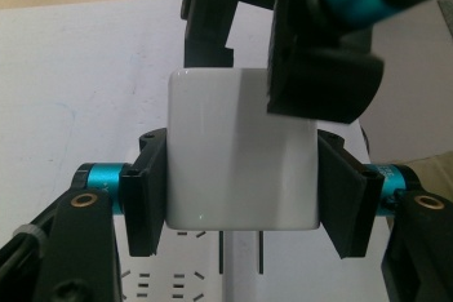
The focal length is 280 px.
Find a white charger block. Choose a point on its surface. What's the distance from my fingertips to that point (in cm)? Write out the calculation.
Where the fingertips would meet: pixel (236, 165), depth ≈ 11.4 cm
White charger block: pixel (241, 150), depth ≈ 9.2 cm
Forward = object depth − fingertip depth = 9.2 − 11.4 = -2.2 cm
Right of the fingertips ≈ 0.0 cm
Down from the fingertips ≈ -0.6 cm
Total distance = √(forward² + right² + down²) = √((-2.2)² + 0.0² + (-0.6)²) = 2.3 cm
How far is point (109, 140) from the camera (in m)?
0.293
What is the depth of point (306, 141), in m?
0.092
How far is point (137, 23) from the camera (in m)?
0.382
